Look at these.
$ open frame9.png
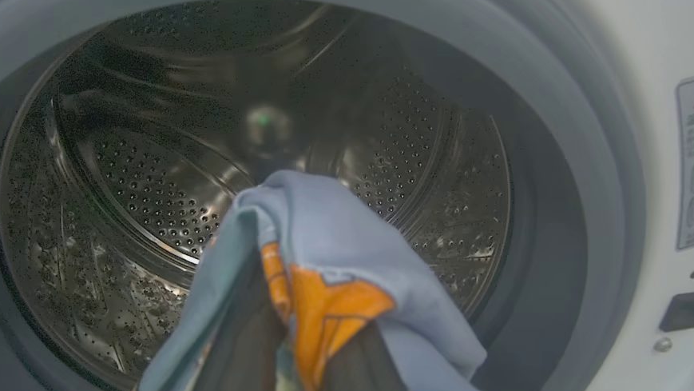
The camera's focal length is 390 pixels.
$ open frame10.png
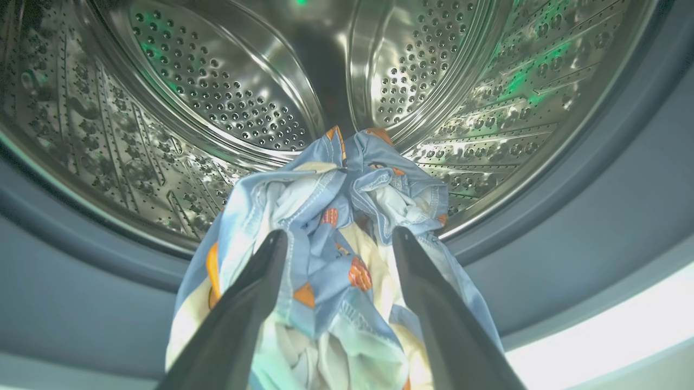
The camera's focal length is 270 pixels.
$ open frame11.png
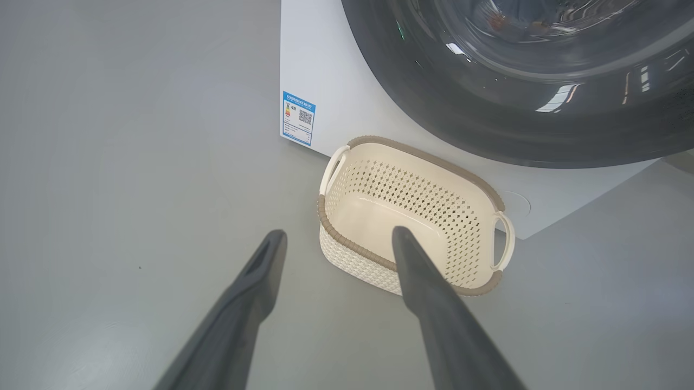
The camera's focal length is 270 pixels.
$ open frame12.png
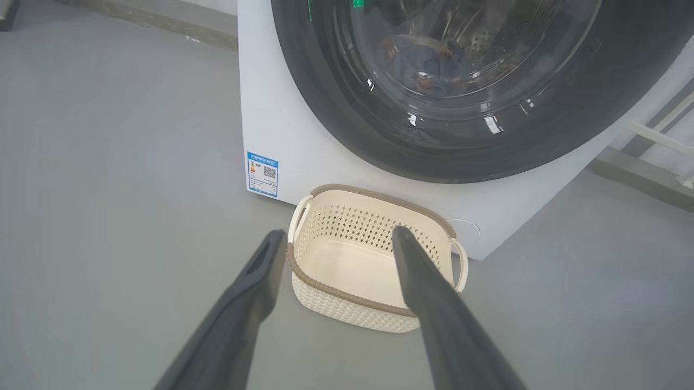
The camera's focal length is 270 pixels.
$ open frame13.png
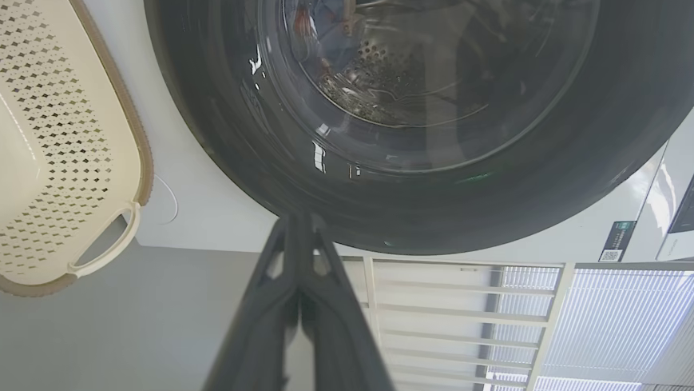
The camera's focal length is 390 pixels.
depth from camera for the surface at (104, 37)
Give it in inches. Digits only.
13.6
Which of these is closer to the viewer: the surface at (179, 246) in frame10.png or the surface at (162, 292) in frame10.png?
surface at (162, 292) in frame10.png
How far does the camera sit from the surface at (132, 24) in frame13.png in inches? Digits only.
13.6
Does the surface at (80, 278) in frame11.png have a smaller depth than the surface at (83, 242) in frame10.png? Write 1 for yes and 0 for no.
0
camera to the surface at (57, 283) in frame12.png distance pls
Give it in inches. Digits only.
14.4
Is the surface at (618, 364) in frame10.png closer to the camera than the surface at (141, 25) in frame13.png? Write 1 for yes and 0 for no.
1
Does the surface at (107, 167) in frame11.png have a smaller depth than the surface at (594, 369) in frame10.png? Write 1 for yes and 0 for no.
0
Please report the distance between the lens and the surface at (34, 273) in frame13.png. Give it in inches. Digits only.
13.0
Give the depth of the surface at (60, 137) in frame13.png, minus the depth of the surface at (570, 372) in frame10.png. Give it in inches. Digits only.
9.6
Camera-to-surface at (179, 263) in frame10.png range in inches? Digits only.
7.3
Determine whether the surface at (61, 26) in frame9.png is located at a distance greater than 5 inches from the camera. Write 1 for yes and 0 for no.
0
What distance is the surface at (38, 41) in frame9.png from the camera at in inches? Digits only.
3.2
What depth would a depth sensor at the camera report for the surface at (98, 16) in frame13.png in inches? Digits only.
13.1
